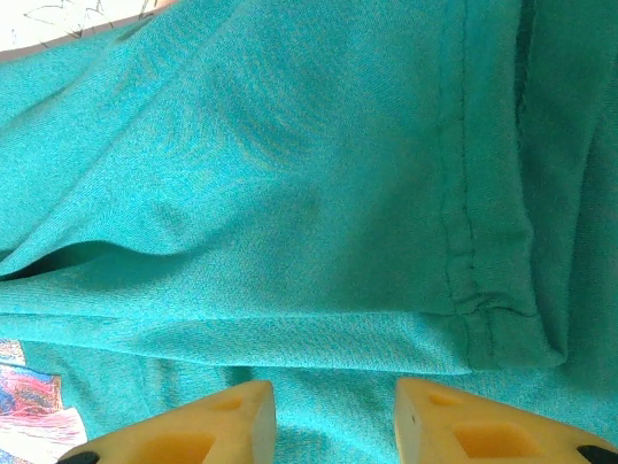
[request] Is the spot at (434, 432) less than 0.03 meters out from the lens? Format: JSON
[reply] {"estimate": false}
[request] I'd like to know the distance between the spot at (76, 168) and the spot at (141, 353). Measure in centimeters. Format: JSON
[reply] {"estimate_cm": 6.0}
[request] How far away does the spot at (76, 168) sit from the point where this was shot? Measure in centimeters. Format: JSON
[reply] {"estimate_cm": 14.0}
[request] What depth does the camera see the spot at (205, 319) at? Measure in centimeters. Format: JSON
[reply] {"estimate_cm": 12.6}
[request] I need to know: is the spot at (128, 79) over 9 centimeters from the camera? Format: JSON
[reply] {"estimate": true}
